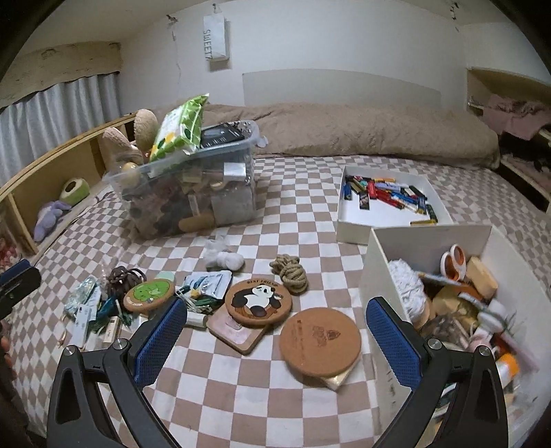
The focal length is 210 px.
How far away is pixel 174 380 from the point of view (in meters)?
0.207

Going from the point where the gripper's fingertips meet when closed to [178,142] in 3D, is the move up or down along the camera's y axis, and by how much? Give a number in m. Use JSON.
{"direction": "up", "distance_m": 0.210}

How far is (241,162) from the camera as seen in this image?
42.6cm

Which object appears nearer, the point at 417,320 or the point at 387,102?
the point at 417,320

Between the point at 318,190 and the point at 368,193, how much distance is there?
0.142 metres

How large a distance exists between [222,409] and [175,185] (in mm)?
416

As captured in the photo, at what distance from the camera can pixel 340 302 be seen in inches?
11.75

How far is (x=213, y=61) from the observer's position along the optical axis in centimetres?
82.9

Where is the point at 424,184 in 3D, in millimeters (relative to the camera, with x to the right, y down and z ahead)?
(445, -159, 517)

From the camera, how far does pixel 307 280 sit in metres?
0.330

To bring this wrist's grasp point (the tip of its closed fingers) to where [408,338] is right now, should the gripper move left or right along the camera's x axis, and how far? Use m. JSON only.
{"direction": "right", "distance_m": 0.052}

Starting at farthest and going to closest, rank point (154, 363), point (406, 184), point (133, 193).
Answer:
point (406, 184) → point (133, 193) → point (154, 363)

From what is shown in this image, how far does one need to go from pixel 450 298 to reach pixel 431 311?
0.122ft

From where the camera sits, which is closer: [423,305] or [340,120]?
[423,305]

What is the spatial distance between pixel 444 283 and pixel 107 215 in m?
0.912

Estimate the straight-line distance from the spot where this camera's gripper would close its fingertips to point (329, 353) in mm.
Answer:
132

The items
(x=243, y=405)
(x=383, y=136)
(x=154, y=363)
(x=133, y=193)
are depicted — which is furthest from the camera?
(x=383, y=136)

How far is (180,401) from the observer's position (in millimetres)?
184

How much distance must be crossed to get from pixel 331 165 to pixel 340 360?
0.674 m

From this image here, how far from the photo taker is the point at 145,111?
35.5cm

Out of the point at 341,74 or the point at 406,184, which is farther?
the point at 341,74

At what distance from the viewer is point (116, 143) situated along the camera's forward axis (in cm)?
33.2

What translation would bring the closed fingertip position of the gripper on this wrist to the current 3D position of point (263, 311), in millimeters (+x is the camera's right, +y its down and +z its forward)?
(-20, 63, 147)

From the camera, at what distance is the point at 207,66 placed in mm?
848

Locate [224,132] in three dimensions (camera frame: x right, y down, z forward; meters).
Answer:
(-0.117, -0.228, 0.413)

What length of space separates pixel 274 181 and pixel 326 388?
573mm

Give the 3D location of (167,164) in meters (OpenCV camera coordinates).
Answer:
(-0.217, -0.143, 0.362)
